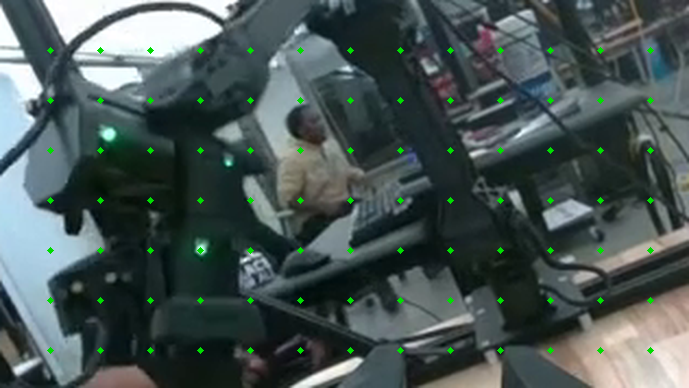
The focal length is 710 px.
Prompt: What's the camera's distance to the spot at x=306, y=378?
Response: About 90.9 cm from the camera.

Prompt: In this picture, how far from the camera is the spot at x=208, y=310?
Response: Its depth is about 41.0 cm.

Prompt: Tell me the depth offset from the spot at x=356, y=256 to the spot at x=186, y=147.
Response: Depth difference is -83.8 cm.

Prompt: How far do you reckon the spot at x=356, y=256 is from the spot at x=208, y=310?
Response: I'd say 89.3 cm.

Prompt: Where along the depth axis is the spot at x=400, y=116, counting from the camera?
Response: It's roughly 70.9 cm from the lens.

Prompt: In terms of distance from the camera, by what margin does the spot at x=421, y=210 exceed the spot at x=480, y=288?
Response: The spot at x=421, y=210 is 51.5 cm farther back.

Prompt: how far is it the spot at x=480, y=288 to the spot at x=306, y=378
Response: Looks like 26.7 cm.

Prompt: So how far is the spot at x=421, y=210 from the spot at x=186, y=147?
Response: About 88.9 cm.

